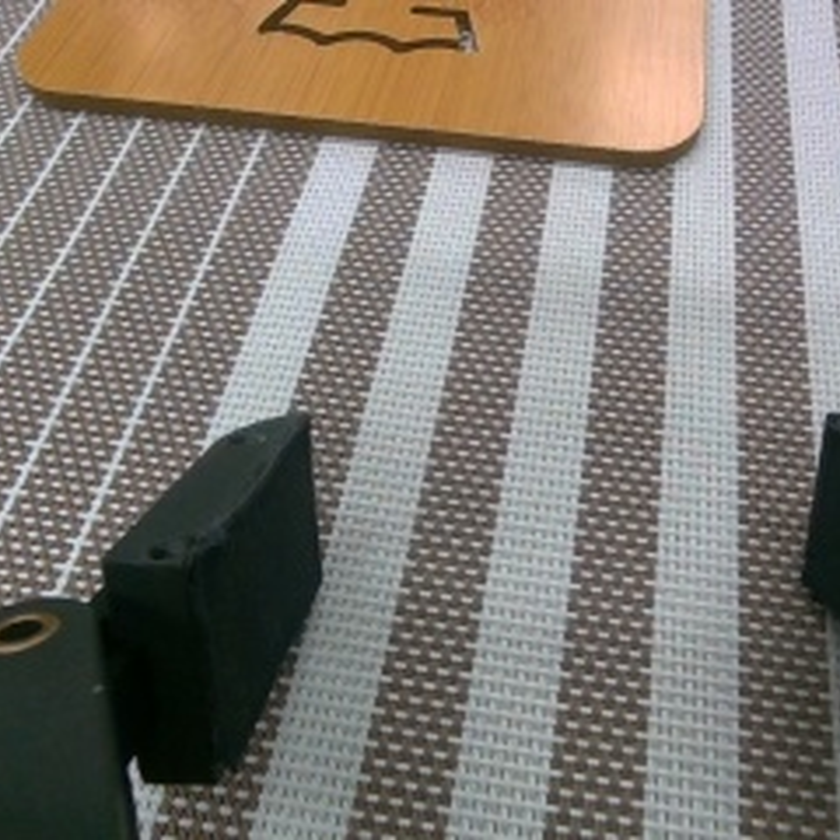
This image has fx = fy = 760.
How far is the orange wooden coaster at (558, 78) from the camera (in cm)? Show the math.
Physical size ~ 13.6 cm
Edges: (29, 82), (701, 82)
Apparent size = 701 - 29 = 672 px
Distance from the camera = focal length * physical size / apparent size = 760 * 13.6 / 672 = 15.4 cm
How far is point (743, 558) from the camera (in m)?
0.10
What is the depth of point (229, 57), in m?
0.16
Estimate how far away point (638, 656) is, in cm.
9.9
